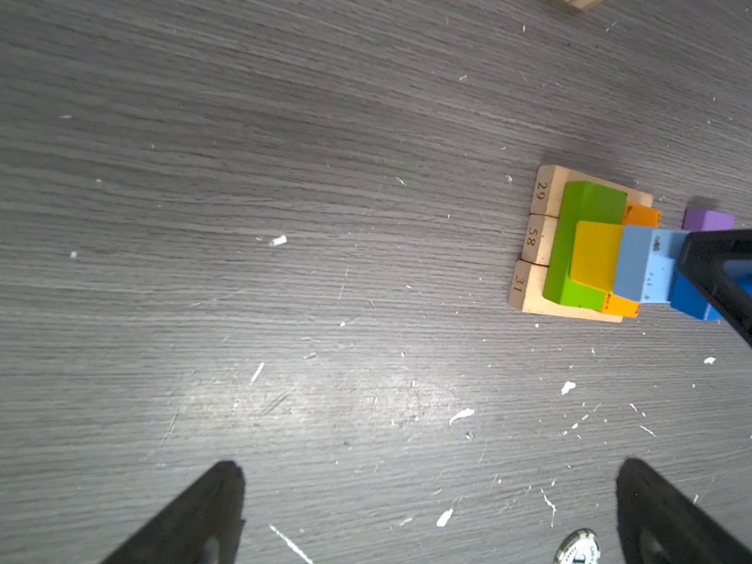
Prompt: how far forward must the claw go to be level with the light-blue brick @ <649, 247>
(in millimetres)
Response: I'd say 79 mm.

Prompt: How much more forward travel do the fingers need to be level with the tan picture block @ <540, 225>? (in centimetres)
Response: Approx. 13.4 cm.

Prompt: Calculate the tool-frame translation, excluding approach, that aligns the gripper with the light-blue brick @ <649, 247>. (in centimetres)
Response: The gripper should go 9.2 cm right and 2.3 cm up.

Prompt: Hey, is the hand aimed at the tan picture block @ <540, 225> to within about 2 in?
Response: No

